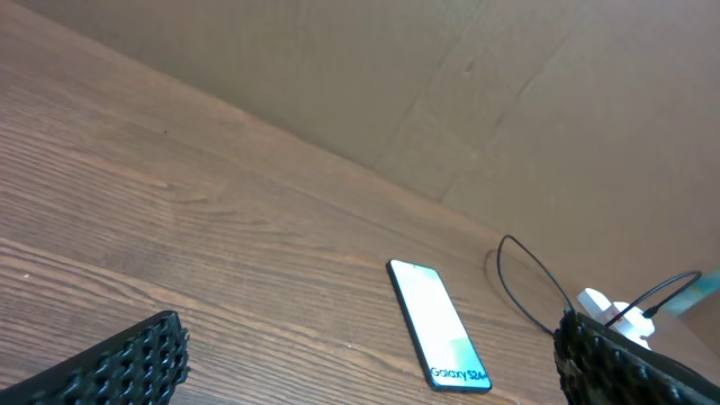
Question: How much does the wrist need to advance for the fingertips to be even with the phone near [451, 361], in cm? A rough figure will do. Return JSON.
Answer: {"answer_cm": 18}

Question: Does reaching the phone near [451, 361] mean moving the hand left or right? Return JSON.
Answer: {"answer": "right"}

